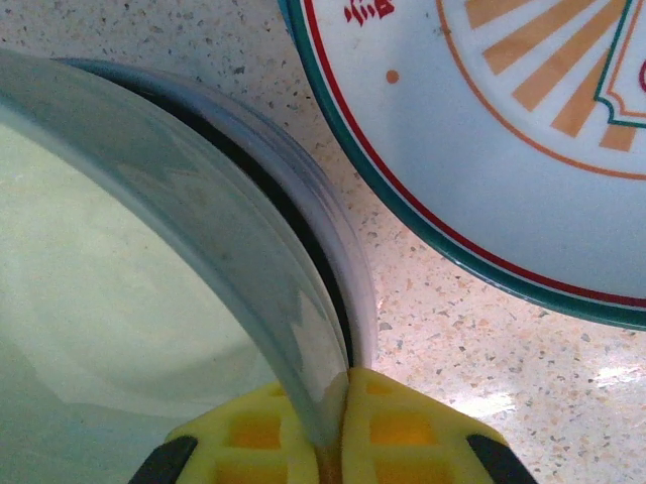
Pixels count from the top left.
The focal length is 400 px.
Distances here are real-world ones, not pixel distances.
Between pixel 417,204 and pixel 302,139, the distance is 2.4 in.
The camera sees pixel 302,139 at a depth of 6.0 in.
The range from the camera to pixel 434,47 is 4.3 in.
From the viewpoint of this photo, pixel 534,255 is 4.2 in away.
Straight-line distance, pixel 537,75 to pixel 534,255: 1.9 in.
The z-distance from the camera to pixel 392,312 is 6.4 in.
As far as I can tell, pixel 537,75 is 4.2 in from the camera.
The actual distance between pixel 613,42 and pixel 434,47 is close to 1.7 in.
